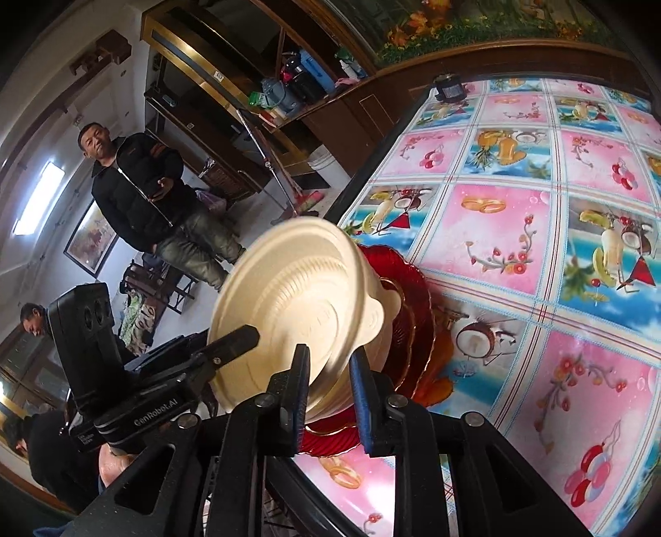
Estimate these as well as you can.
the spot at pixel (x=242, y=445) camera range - 0.056 m
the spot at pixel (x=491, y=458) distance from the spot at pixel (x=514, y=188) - 0.279 m
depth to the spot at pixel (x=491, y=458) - 0.050 m
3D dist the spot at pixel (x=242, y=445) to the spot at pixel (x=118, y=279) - 5.045 m
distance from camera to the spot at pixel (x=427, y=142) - 0.354 m
